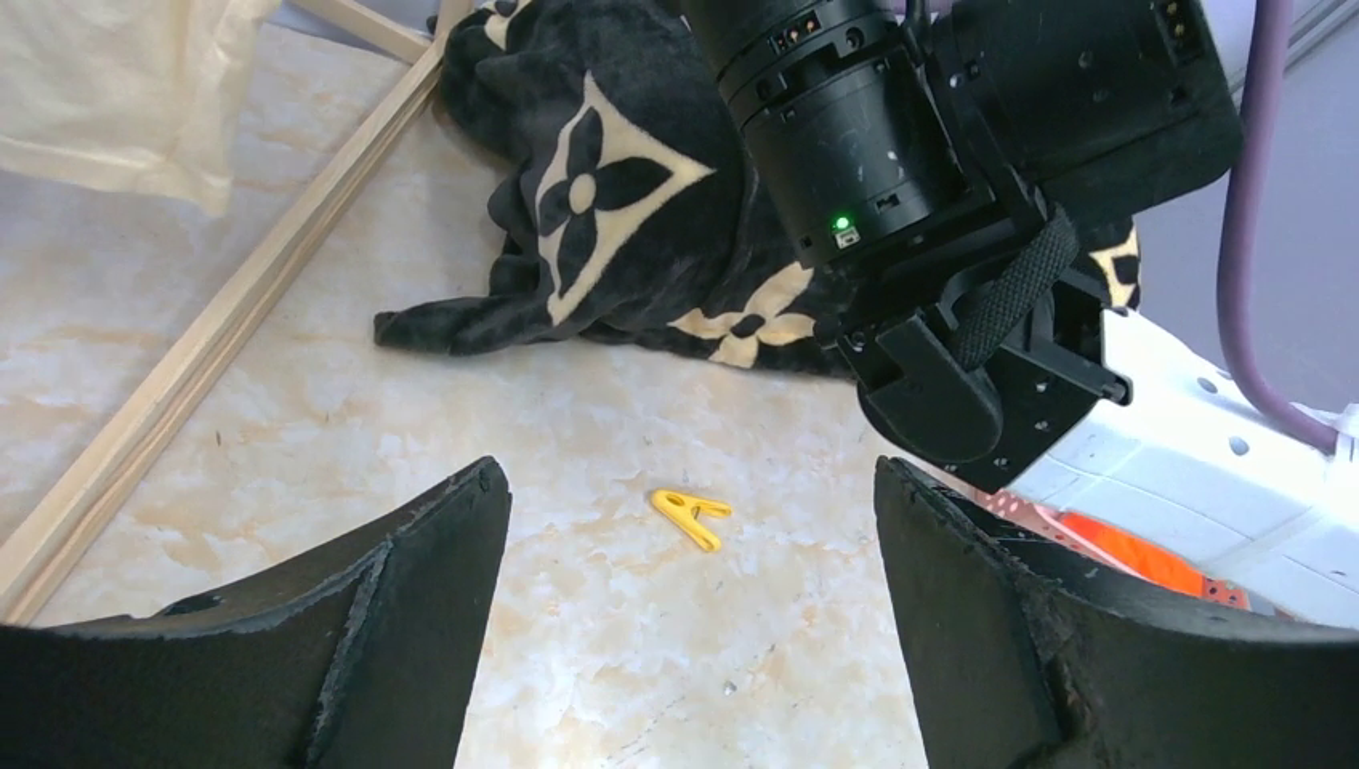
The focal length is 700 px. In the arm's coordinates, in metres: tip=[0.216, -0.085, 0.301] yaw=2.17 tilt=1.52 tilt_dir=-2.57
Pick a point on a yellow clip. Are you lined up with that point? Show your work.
Yellow clip: pixel (681, 505)
Where the gripper would land, going straight down: (468, 723)
Offset right in the picture ≈ 0.118 m
Offset up in the picture ≈ 0.147 m
Picture right, in the arm's axes = (cos(yaw), sin(yaw)) = (cos(2.17), sin(2.17)) = (-0.564, 0.826)
Picture up, in the arm's axes = (-sin(yaw), cos(yaw)) = (-0.826, -0.564)
Move = offset right * picture right + offset up * picture up = 0.118 * (-0.564, 0.826) + 0.147 * (-0.826, -0.564) = (-0.188, 0.015) m
New position = tip + move = (0.216, -0.085) + (-0.188, 0.015) = (0.028, -0.070) m
Distance to move = sqrt((-0.188)^2 + 0.015^2) = 0.189 m
Lined up (within 0.02 m)? 0.189 >= 0.02, so no
